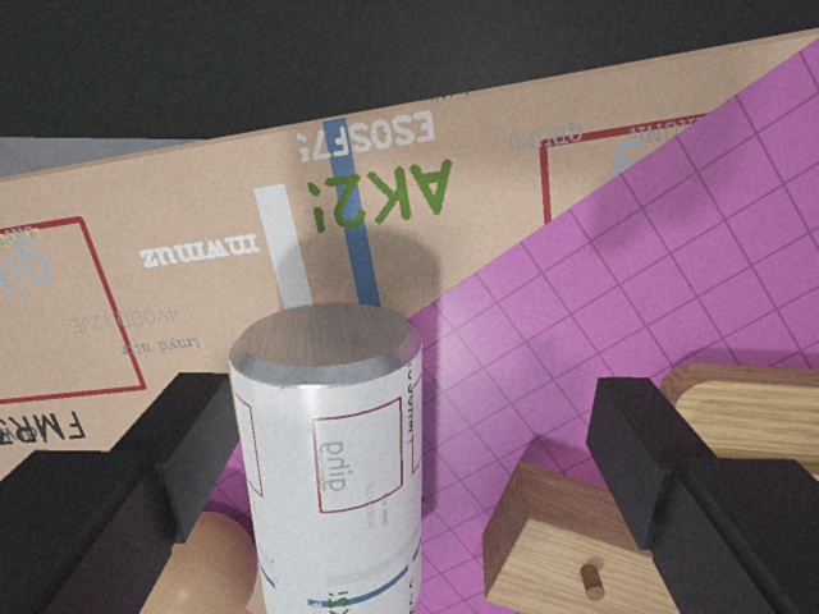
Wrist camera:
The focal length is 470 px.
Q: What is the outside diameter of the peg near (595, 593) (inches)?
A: 0.3 inches
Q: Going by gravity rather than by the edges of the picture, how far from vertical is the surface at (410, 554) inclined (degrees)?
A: 23 deg
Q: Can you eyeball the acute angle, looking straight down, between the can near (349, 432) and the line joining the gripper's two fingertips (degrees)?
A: 89 deg
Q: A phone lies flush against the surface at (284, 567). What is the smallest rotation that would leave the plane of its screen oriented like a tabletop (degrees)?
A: 21 deg
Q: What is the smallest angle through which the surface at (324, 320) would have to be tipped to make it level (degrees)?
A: 90 deg
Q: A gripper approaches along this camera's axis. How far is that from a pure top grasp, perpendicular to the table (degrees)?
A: 20 deg
